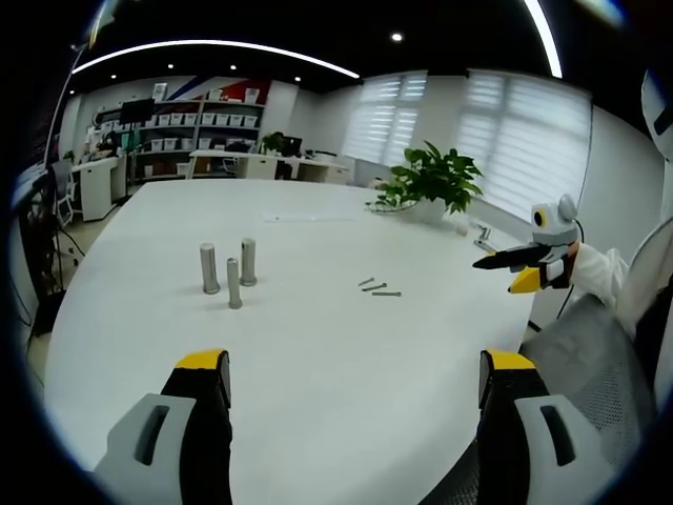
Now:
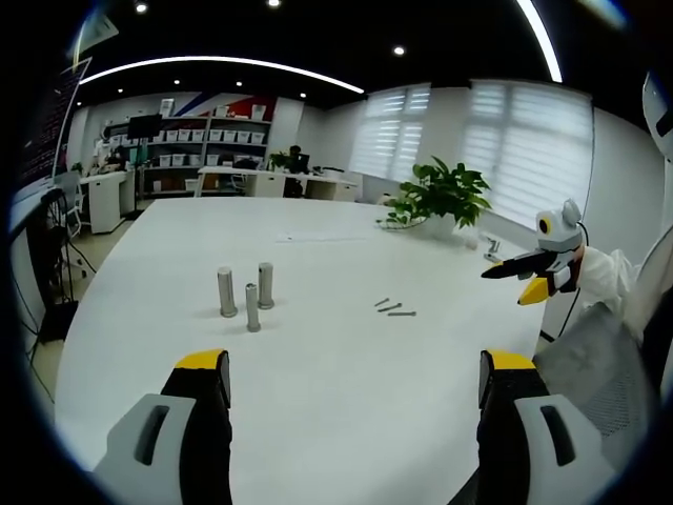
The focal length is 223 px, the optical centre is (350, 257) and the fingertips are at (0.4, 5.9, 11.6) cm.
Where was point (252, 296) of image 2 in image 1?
[233, 271]
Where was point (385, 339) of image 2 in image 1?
[371, 321]
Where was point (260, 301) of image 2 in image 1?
[242, 278]
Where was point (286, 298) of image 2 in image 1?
[270, 275]
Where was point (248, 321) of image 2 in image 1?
[230, 298]
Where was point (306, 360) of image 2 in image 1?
[287, 338]
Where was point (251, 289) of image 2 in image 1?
[232, 264]
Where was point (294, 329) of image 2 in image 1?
[277, 307]
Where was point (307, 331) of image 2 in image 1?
[290, 309]
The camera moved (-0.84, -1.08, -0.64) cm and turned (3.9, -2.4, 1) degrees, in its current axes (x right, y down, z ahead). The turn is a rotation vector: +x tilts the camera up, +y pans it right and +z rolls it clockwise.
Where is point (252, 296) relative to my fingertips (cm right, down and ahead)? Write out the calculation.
Same point in image 1: (233, 271)
Lens distortion: small
Without the rotation = (233, 271) rotated by (-3.9, 2.4, -1) degrees = (244, 288)
Shift in x = 244 − 252 = -8 px, too small to triangulate
Depth by eye ≈ 23.4 cm
Right of the camera ≈ -11.2 cm
Down from the camera ≈ 4.5 cm
Offset = (right, down, depth) − fingertips = (-11.2, 4.5, 23.4) − (0.4, 5.9, 11.6) = (-11.6, -1.4, 11.8) cm
Would the fingertips close on that exact spot? no
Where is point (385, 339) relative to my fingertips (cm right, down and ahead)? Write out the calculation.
Same point in image 1: (371, 321)
Lens distortion: small
Without the rotation = (371, 321) rotated by (-3.9, 2.4, -1) degrees = (382, 338)
Shift in x = 382 − 385 = -3 px, too small to triangulate
Depth by eye ≈ 29.0 cm
Right of the camera ≈ 4.8 cm
Down from the camera ≈ 11.3 cm
Offset = (right, down, depth) − fingertips = (4.8, 11.3, 29.0) − (0.4, 5.9, 11.6) = (4.4, 5.4, 17.4) cm
Would the fingertips close on that exact spot? no
